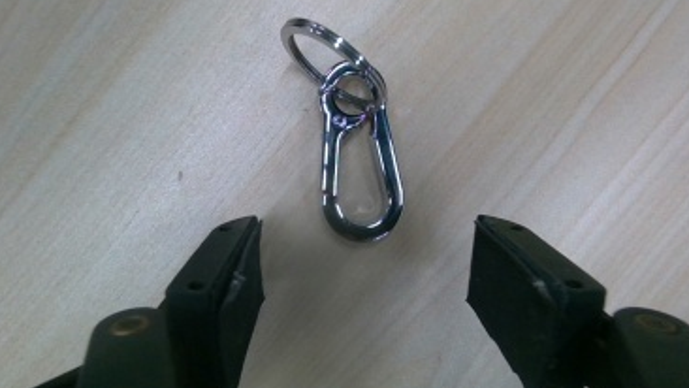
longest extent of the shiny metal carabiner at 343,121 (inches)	1.9
